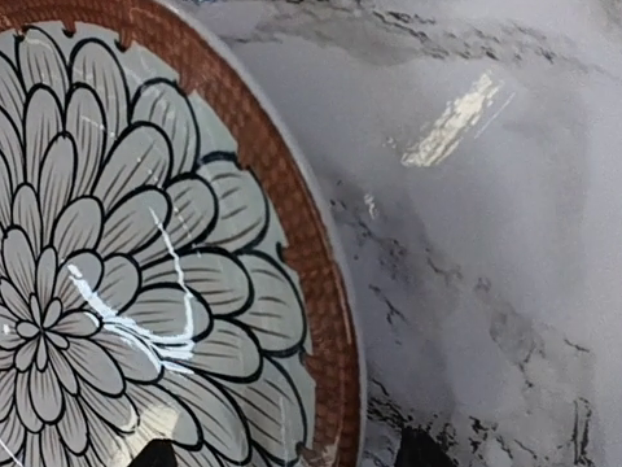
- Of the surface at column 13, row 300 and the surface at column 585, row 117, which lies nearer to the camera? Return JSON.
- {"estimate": "surface at column 585, row 117"}
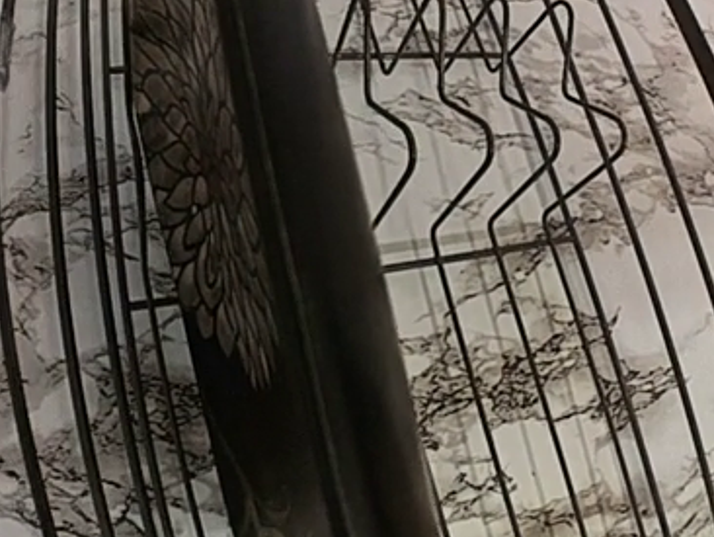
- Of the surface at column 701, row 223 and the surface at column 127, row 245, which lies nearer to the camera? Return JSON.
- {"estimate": "surface at column 127, row 245"}
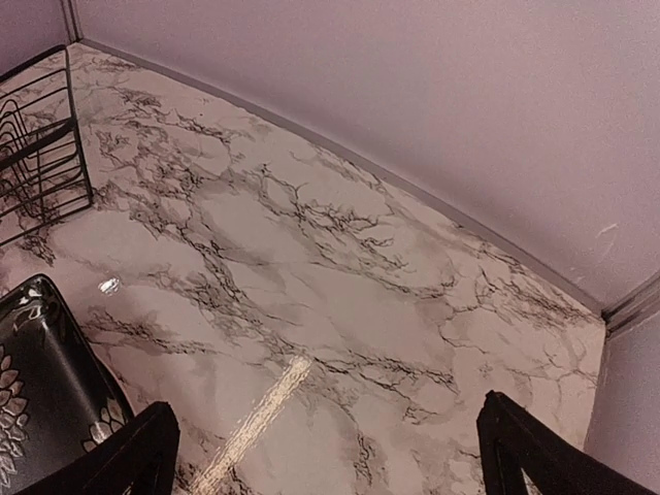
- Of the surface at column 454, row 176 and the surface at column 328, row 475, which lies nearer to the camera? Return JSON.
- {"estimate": "surface at column 328, row 475"}
